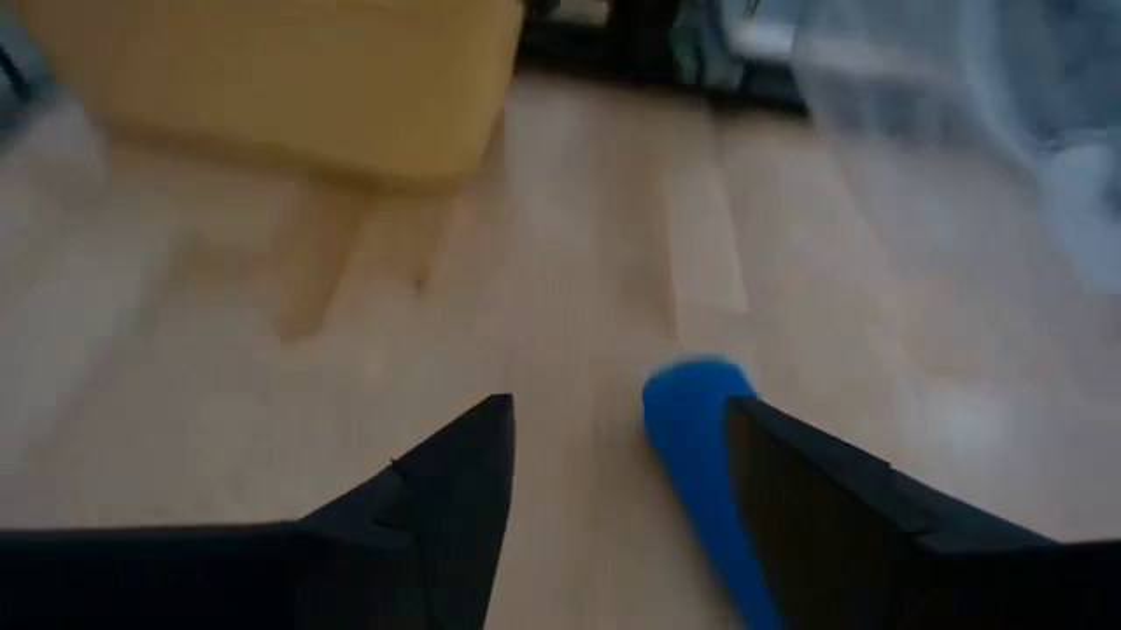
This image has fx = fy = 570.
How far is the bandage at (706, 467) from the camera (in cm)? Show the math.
Real size ≈ 9.0 cm
Edges: (693, 359), (720, 579)
Size in pixels = √((720 - 693)² + (579 - 359)²) = 222 px
Depth = focal length · real size / size in pixels = 570 · 9.0 / 222 = 23.1 cm
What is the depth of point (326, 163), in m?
0.32
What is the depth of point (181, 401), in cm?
23.4
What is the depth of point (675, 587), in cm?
21.6
